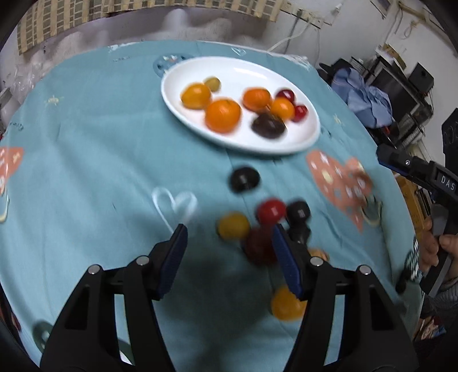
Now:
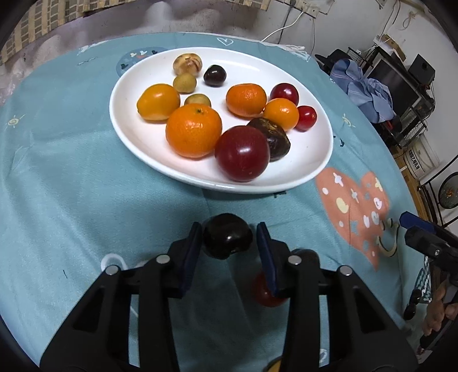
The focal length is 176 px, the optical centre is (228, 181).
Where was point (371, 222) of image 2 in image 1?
[354, 194]
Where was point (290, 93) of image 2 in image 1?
[288, 95]
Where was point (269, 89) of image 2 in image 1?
[273, 91]
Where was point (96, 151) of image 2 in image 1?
[147, 124]
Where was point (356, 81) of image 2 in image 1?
[356, 89]
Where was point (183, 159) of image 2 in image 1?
[214, 132]
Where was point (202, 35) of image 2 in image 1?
[219, 45]
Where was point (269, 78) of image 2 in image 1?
[274, 84]
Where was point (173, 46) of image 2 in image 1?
[198, 54]
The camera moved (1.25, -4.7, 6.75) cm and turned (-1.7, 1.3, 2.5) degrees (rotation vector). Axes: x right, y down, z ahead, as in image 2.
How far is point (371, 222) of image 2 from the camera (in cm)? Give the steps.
Same point in image 1: (354, 194)
Lens distortion: too large to triangulate
Depth ≈ 16.5 cm
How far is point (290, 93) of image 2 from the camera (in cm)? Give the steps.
Same point in image 1: (288, 95)
Lens distortion: too large to triangulate
Depth ≈ 18.8 cm
